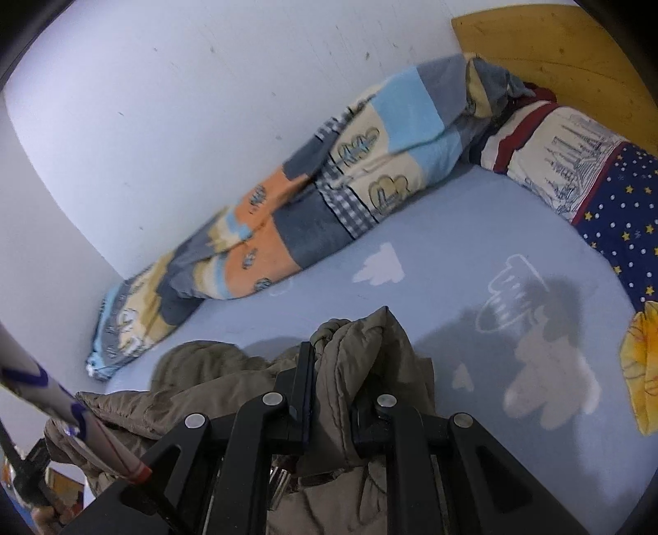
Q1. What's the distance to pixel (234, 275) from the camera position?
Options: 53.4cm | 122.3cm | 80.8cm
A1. 53.4cm

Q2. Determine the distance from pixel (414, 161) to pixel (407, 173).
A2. 2.9cm

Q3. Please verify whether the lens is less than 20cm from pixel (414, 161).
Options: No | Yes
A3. No

